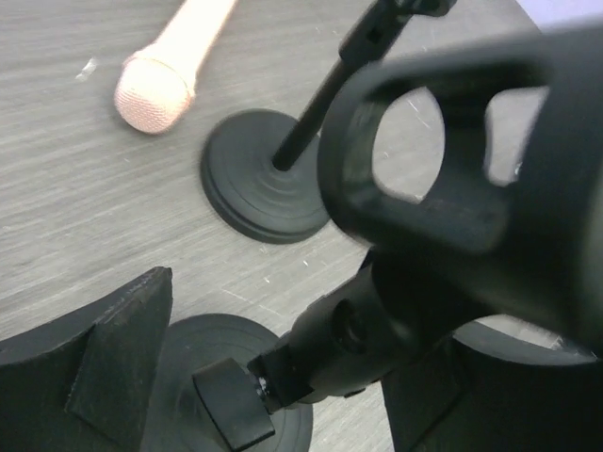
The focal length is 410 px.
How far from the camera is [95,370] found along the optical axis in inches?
3.29

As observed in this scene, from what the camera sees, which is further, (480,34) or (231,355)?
(480,34)

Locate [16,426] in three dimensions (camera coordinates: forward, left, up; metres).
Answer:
(0.058, 0.043, -0.030)

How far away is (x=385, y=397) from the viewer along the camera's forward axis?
0.413ft

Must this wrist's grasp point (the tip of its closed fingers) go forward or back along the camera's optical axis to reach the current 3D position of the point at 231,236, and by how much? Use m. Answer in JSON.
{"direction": "forward", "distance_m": 0.134}

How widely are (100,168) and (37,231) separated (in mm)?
57

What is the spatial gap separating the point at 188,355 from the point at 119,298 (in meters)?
0.140

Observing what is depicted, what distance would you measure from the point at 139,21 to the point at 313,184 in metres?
0.197

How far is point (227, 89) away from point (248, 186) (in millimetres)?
100

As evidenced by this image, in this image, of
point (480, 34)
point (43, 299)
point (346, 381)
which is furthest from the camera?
point (480, 34)

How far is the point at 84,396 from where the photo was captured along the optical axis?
0.258ft

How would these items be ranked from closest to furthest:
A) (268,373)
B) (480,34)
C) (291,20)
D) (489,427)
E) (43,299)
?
(489,427)
(268,373)
(43,299)
(291,20)
(480,34)

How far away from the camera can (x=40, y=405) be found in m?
0.063

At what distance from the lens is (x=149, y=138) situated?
0.286 metres

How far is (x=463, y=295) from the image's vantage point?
0.070 meters

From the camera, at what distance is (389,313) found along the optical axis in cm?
8.3

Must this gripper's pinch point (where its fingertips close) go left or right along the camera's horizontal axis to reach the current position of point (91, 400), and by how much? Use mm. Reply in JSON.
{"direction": "left", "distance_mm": 31}

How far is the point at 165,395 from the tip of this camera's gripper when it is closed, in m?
0.122

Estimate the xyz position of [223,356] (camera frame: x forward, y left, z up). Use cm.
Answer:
(24.1, 4.7, -7.8)

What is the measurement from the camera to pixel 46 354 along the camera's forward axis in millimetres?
67

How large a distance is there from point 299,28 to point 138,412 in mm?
387

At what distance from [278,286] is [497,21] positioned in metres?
0.543

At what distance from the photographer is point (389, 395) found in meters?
0.122

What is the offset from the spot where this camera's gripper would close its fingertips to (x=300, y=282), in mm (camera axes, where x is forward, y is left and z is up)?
(144, -11, -21)

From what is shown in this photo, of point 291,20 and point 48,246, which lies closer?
point 48,246

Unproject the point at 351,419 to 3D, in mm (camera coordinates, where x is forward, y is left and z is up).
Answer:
(268, -33, -127)

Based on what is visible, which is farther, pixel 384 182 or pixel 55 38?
pixel 384 182
